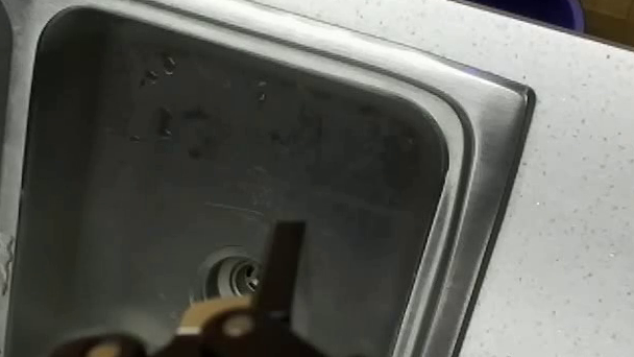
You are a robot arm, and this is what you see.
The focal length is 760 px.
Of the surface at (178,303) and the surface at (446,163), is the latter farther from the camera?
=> no
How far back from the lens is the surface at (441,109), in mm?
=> 560
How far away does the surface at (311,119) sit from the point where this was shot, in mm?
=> 731
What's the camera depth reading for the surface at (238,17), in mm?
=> 585
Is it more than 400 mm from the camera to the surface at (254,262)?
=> yes
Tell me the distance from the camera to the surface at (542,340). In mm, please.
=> 588
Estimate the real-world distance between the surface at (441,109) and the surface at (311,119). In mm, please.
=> 197
